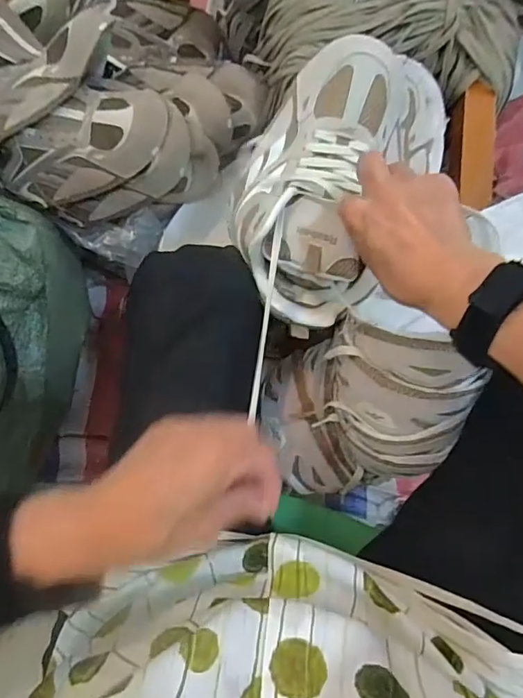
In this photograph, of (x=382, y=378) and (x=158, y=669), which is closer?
(x=158, y=669)

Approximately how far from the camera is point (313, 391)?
0.496m

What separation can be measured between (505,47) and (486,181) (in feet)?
0.474

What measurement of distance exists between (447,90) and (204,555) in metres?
0.525

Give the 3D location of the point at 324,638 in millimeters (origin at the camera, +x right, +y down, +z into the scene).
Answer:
(37, 171, 292)

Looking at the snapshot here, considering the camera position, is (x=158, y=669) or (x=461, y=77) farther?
(x=461, y=77)

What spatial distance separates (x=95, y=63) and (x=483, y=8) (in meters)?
0.464

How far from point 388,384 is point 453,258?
13.7 cm

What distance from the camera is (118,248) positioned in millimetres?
637

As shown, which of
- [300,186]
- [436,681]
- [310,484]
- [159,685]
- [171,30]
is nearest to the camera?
[159,685]

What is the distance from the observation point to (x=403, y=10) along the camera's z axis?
0.503m

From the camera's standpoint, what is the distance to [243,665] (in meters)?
0.274

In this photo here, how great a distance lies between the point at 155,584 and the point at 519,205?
43.0 centimetres

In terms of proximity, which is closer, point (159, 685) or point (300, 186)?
point (159, 685)

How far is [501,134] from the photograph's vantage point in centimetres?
84.4

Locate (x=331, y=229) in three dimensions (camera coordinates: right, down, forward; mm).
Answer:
(57, -96, 398)

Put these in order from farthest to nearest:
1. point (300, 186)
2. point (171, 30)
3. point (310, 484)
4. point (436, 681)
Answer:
point (171, 30), point (310, 484), point (300, 186), point (436, 681)

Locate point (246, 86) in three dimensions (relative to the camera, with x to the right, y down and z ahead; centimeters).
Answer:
(-1.8, -31.8, 59.9)

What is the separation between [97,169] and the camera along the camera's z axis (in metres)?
0.578

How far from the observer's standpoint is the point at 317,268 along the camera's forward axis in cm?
39.9

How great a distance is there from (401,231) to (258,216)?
0.127 meters

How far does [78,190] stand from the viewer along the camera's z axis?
59.8 cm

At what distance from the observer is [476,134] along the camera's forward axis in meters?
0.520
